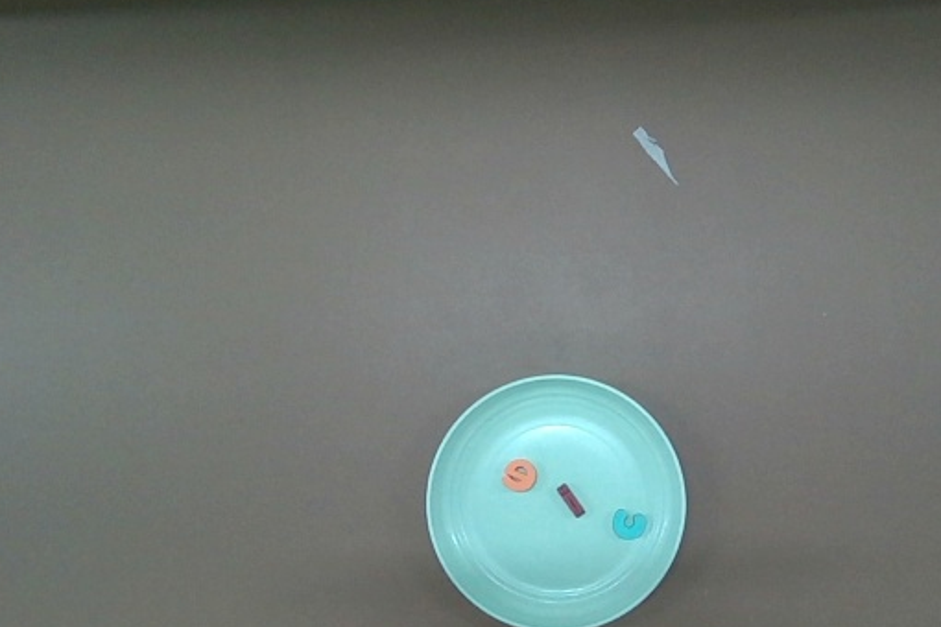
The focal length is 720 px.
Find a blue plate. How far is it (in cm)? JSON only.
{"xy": [547, 570], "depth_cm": 56.6}
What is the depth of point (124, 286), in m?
0.575
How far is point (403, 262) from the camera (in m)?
0.571
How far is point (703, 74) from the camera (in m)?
0.562
